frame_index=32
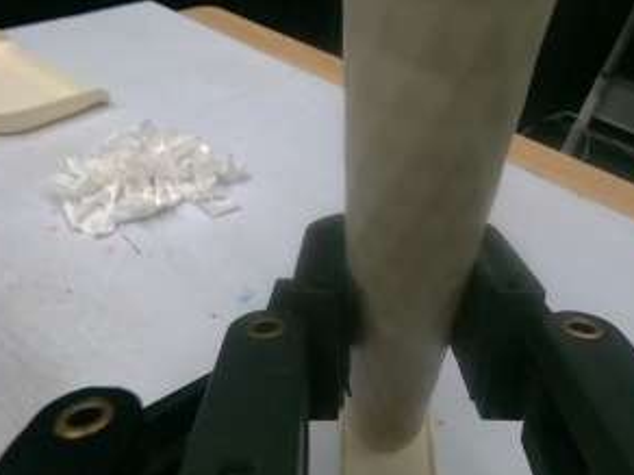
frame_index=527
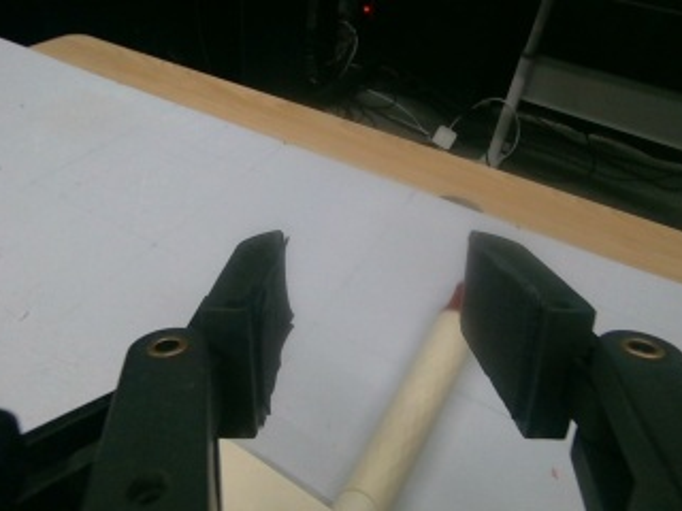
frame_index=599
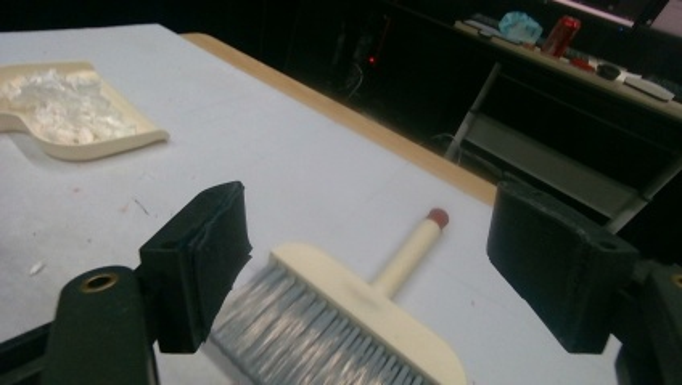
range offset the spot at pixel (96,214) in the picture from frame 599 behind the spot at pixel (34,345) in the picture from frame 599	0.213 metres
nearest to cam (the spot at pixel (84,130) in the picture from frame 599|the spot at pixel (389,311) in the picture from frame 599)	the spot at pixel (389,311) in the picture from frame 599
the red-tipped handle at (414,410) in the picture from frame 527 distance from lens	0.207 metres
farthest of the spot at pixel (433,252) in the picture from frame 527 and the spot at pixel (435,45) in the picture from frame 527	the spot at pixel (435,45) in the picture from frame 527
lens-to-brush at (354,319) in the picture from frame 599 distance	0.235 metres
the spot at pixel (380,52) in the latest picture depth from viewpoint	2.006 metres
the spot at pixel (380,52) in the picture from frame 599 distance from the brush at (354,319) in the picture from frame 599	1.996 metres
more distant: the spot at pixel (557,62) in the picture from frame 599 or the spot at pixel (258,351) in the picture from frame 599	the spot at pixel (557,62) in the picture from frame 599
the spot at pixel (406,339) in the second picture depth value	0.257 metres
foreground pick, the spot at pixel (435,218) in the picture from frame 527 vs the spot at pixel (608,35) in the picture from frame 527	the spot at pixel (435,218) in the picture from frame 527
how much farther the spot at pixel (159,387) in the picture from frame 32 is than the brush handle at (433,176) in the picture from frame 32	0.175 metres
